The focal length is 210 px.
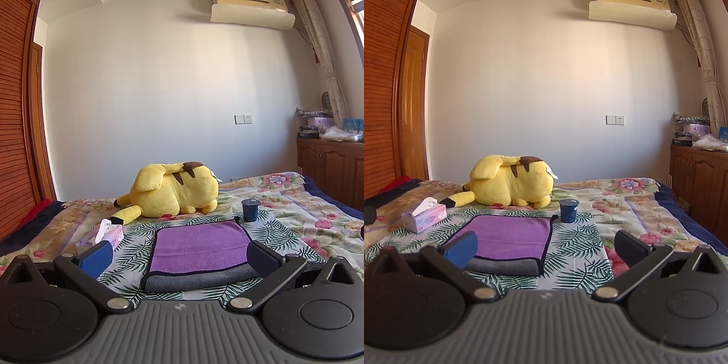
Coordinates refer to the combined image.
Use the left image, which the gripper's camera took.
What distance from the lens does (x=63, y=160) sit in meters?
1.782

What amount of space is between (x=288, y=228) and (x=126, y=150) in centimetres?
151.7

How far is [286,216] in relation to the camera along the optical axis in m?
0.721

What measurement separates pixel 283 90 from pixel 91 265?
2150 mm

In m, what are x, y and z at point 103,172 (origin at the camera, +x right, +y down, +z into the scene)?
(-0.725, -0.090, 1.835)

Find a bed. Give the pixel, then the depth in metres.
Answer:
(305, 213), 0.714 metres

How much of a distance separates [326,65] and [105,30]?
208.8 centimetres

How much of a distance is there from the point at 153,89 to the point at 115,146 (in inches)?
24.21

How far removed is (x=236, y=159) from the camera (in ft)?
6.105

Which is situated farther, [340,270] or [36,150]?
[36,150]

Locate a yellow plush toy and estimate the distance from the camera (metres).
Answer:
[176,193], 0.851 metres

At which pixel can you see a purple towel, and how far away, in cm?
(199, 243), 56.4 cm

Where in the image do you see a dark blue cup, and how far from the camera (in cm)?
[250, 210], 66.7 cm

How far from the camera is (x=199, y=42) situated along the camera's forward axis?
1612 mm

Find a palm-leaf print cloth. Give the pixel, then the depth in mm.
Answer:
(269, 235), 567 mm

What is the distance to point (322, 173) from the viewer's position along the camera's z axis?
1.495 m

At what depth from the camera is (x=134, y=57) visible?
1.619 meters

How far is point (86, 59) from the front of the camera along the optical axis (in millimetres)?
1584

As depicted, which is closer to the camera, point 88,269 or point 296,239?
point 88,269

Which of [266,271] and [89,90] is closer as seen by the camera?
[266,271]

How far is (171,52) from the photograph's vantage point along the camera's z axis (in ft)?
5.331

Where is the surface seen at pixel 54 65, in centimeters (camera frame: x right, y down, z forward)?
(-126.6, -119.3, 156.5)
